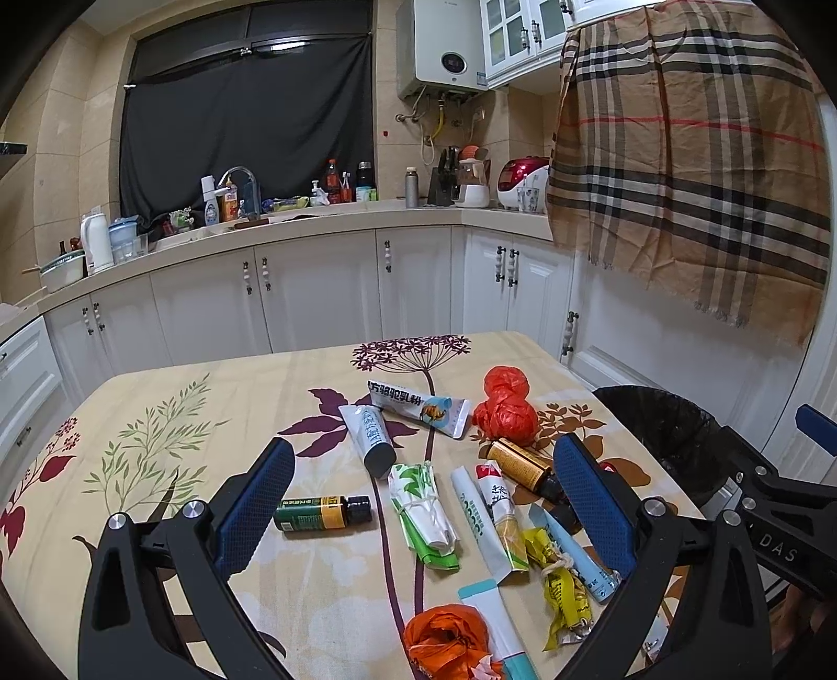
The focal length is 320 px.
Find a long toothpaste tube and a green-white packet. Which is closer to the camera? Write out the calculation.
Long toothpaste tube: at (419, 408), depth ≈ 29.7 cm
Green-white packet: at (424, 513), depth ≈ 18.9 cm
Comparison: 18.9 < 29.7
Answer: green-white packet
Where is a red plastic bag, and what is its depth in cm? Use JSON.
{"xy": [506, 414], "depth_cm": 25.6}
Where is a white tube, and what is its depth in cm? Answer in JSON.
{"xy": [369, 435], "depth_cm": 24.6}
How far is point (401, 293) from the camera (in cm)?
121.5
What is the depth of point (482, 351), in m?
0.44
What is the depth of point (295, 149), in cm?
131.4
